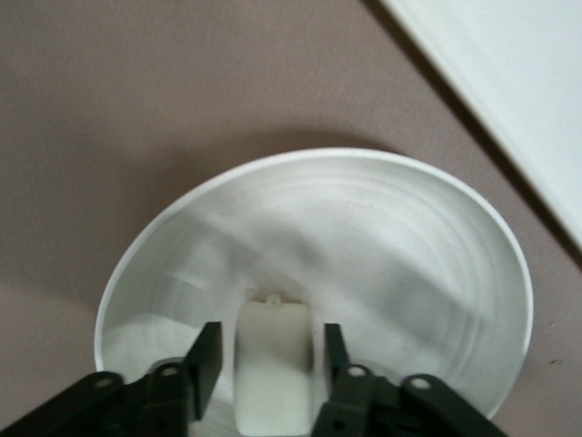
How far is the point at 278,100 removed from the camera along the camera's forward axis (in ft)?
0.460

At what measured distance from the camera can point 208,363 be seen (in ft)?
0.449

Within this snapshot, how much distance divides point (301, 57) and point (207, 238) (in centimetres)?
8.4

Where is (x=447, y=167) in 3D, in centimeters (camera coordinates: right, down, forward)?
(6.9, -2.4, 15.7)

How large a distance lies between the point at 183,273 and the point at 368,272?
0.087 metres

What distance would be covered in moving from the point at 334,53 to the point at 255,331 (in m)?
0.118

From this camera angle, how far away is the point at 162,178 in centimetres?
14.8

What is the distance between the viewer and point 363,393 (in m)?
0.105

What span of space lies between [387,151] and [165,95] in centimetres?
9.3

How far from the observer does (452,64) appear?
0.455 ft

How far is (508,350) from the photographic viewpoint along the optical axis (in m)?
0.175

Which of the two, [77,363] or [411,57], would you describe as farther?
[77,363]

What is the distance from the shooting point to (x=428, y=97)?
145mm

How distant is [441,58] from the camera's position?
137 millimetres

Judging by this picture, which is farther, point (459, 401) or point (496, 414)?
point (496, 414)

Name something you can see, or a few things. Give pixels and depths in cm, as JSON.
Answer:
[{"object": "bun", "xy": [272, 363], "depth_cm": 14.8}, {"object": "plate", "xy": [364, 238], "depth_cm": 16.2}]

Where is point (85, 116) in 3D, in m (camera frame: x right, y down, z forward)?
(-0.081, -0.041, 0.136)

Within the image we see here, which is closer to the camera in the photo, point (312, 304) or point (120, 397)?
point (120, 397)
